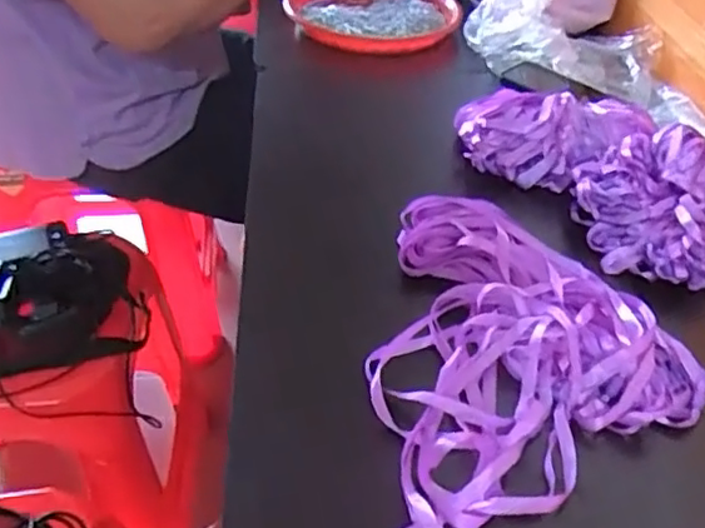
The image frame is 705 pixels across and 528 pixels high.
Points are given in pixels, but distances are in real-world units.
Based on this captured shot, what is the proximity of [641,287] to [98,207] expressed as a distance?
1.396 metres

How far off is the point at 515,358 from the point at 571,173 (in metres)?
0.250

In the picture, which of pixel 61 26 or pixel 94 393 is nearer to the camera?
pixel 94 393

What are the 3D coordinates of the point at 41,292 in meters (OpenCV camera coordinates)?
(-0.394, 0.035, 0.981)

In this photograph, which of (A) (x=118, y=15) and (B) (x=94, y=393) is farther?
(A) (x=118, y=15)

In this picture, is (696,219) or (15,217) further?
(15,217)

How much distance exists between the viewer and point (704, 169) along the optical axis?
0.614m

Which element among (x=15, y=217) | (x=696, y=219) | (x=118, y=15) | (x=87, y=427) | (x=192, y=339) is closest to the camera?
(x=696, y=219)

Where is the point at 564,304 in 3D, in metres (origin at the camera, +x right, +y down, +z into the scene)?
(0.168, 0.032, 0.563)

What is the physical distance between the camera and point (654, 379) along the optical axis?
498 millimetres

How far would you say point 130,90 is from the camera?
1.126m

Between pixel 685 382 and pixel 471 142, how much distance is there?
1.103 ft

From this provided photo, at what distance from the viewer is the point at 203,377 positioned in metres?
1.503

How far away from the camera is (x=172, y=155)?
1181mm

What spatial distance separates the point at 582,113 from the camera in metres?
0.715

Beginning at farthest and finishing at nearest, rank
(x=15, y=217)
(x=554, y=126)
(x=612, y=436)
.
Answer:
(x=15, y=217) → (x=554, y=126) → (x=612, y=436)

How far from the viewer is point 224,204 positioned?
1.279 meters

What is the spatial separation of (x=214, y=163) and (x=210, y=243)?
62.6 centimetres

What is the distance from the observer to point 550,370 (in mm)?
513

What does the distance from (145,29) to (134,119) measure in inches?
6.11

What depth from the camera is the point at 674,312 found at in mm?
607

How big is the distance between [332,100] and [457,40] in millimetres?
189

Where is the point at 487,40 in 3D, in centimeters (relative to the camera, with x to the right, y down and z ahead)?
(17.1, -28.3, 89.5)
